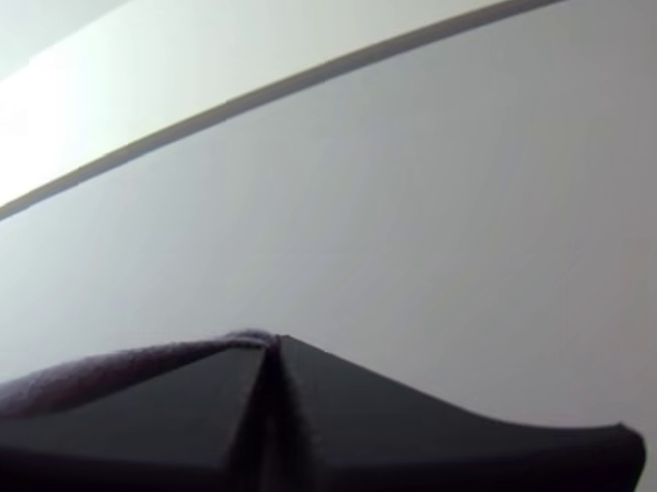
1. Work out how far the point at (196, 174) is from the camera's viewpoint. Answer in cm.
approximately 86.5 cm
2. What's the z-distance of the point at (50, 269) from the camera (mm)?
approximately 907 mm
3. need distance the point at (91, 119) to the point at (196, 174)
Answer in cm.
approximately 30.0 cm
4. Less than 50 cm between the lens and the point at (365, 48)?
no
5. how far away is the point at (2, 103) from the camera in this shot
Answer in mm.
approximately 1081 mm
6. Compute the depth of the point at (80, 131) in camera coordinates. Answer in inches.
approximately 38.0 in
